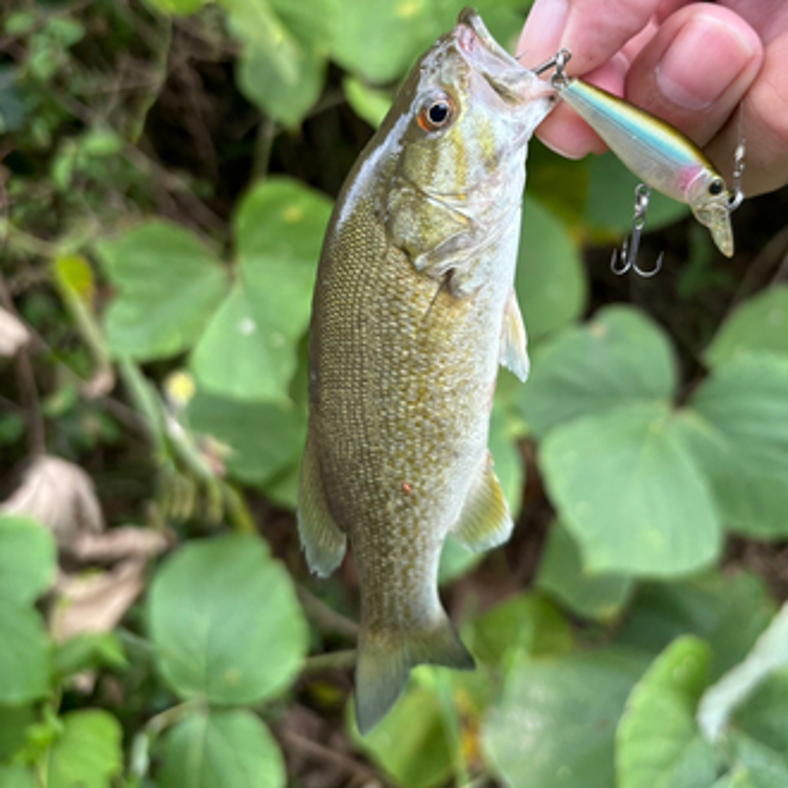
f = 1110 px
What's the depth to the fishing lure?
0.173 m

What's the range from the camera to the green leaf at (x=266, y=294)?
0.300 m

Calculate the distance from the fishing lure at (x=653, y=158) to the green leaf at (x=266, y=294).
0.151 m

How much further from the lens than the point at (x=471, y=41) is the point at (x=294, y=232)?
0.116 m

